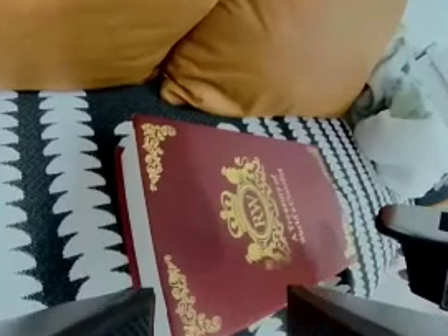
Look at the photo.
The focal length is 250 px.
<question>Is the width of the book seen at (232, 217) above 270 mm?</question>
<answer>No</answer>
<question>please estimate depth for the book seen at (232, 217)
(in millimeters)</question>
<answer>198 mm or so.</answer>
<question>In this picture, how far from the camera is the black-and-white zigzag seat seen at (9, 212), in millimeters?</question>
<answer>It's roughly 149 mm from the lens.</answer>
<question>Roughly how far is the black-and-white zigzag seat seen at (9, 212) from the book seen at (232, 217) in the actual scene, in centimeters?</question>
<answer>roughly 17.0 cm</answer>
